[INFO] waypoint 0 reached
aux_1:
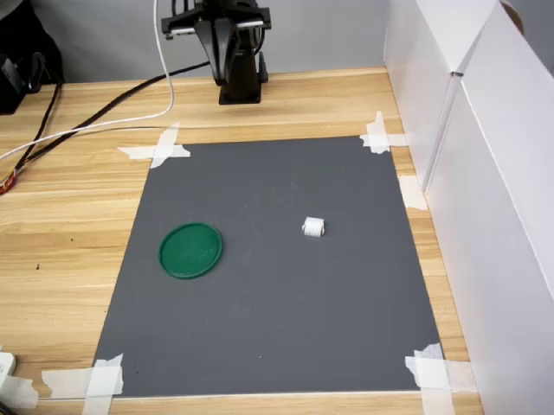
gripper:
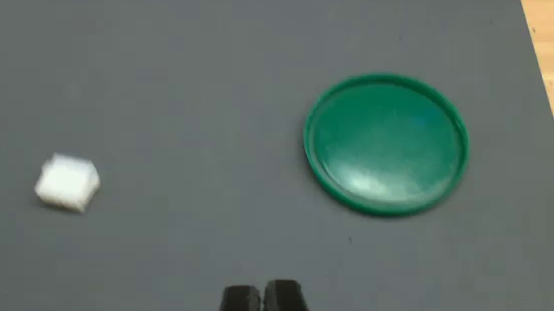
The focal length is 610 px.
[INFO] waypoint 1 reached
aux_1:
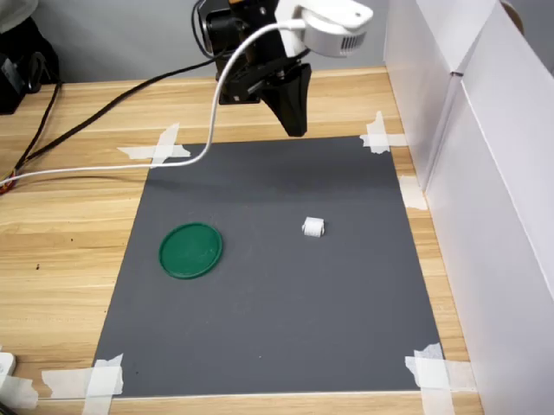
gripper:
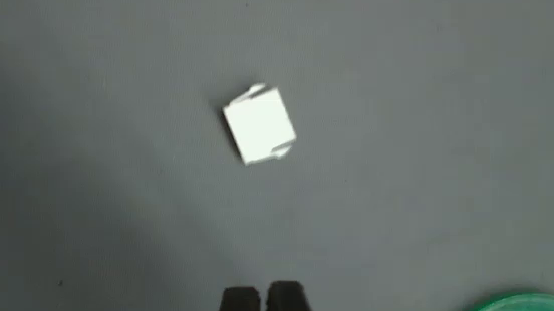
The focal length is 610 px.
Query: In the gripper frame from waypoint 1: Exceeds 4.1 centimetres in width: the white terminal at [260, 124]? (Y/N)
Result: N
